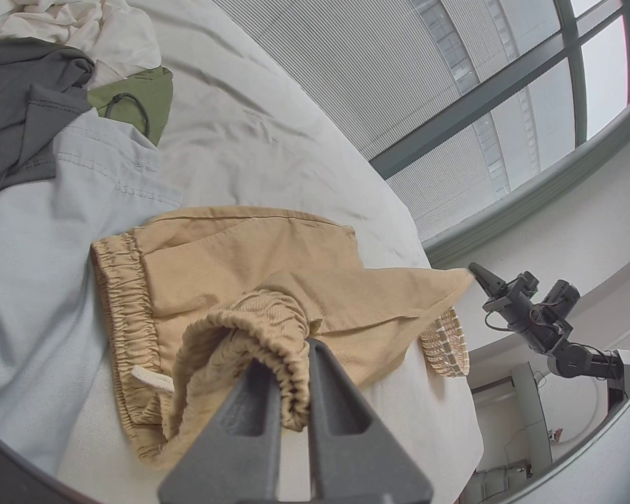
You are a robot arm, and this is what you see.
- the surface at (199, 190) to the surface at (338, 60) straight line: 1.15 m.
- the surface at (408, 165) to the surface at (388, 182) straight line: 0.17 m.
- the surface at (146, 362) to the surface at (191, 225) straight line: 0.13 m.
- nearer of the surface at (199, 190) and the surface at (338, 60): The surface at (199, 190).
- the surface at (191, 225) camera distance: 0.21 m.
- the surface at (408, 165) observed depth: 1.39 m.
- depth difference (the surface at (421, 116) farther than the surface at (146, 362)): 1.10 m.
